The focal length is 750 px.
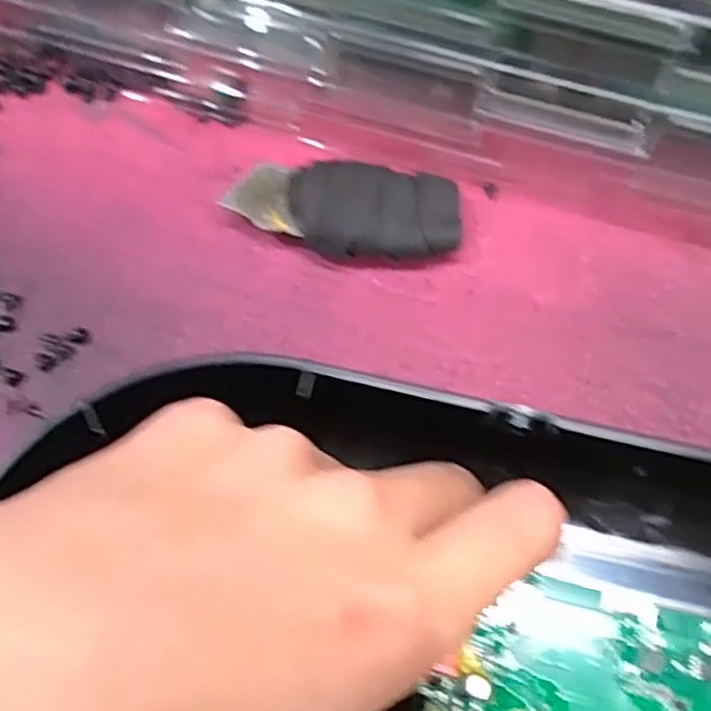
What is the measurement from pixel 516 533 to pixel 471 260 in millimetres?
107

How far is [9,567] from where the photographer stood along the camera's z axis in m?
0.135

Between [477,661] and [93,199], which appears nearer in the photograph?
[477,661]

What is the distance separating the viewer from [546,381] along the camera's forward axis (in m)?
0.229

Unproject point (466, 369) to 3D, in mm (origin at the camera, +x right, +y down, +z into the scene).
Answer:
(34, 4, 231)

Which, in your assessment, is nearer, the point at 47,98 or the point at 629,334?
the point at 629,334

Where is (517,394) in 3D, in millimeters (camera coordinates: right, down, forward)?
(49, 12, 228)

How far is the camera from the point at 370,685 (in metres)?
0.139

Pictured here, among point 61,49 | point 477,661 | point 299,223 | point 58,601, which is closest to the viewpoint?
point 58,601

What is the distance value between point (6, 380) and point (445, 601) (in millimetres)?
155

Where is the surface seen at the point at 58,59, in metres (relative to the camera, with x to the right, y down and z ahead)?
(-0.105, -0.104, 0.265)

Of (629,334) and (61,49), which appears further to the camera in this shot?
(61,49)

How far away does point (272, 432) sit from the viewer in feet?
0.545

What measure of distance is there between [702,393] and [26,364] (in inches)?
8.18

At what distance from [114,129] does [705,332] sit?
0.685 ft

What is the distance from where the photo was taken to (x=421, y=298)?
0.238 meters

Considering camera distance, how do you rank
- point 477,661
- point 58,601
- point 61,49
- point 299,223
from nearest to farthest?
point 58,601 < point 477,661 < point 299,223 < point 61,49

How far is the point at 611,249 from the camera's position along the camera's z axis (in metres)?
0.239

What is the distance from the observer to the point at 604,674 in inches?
7.63

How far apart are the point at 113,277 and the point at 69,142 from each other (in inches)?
2.18

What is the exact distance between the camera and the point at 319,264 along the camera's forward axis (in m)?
0.243

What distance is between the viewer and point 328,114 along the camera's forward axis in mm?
257

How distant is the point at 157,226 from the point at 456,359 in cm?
10.7
